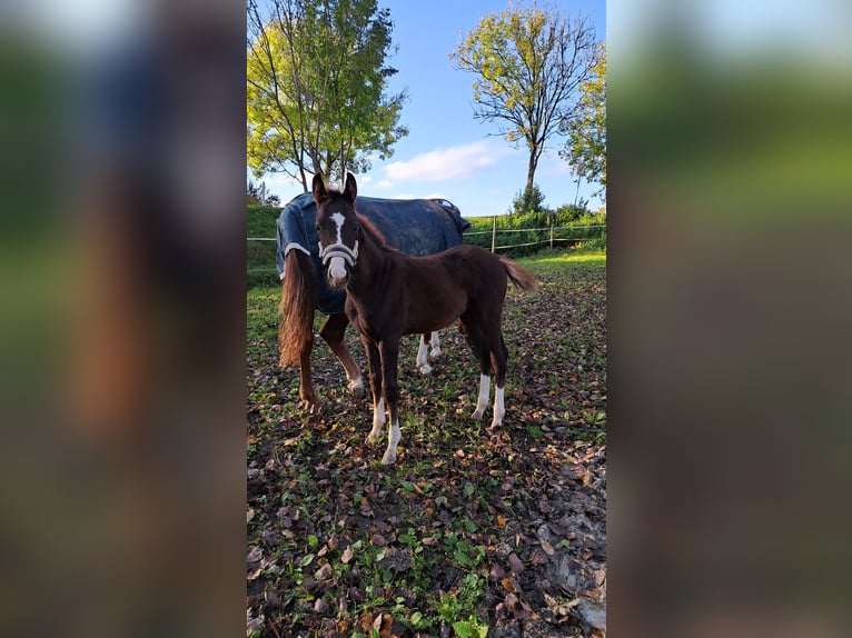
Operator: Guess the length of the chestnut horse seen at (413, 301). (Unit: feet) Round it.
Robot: roughly 5 feet
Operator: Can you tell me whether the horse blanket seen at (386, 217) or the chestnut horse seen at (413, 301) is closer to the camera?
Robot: the chestnut horse
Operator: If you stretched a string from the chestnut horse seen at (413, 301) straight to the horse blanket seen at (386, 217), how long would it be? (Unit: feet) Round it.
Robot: roughly 3 feet
